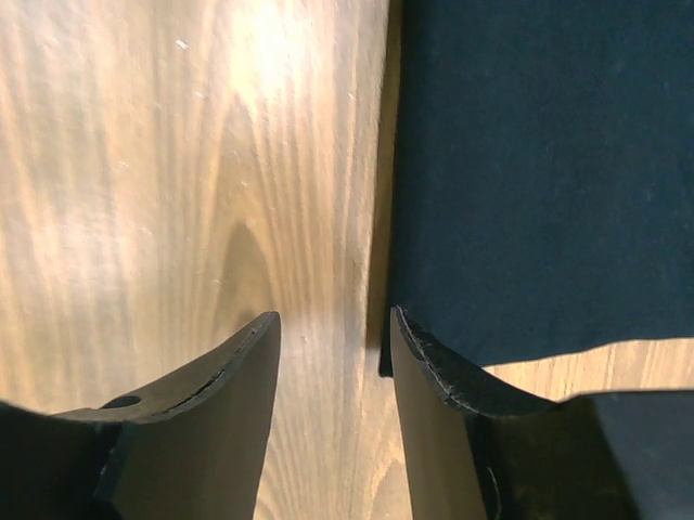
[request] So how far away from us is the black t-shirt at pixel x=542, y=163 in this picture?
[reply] 7.3 in
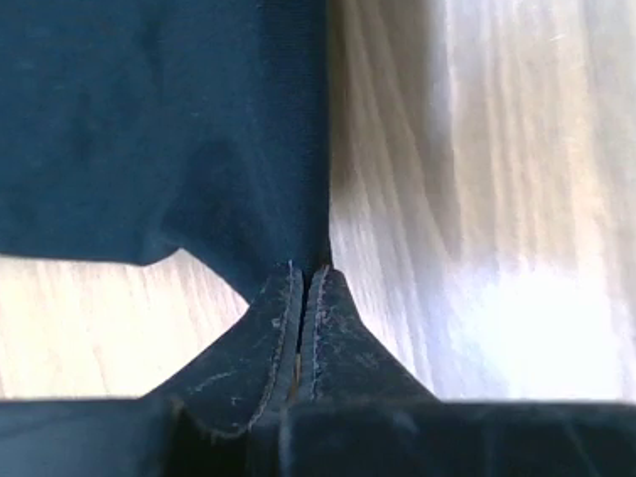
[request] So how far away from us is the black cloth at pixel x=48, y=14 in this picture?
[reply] 8.4 in
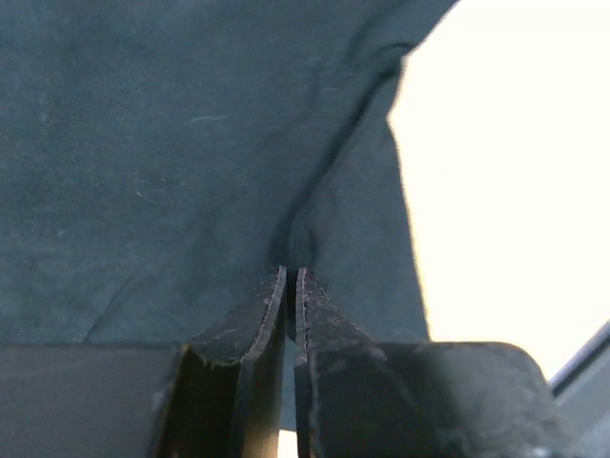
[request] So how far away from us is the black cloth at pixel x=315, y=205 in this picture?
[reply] 6.2 in
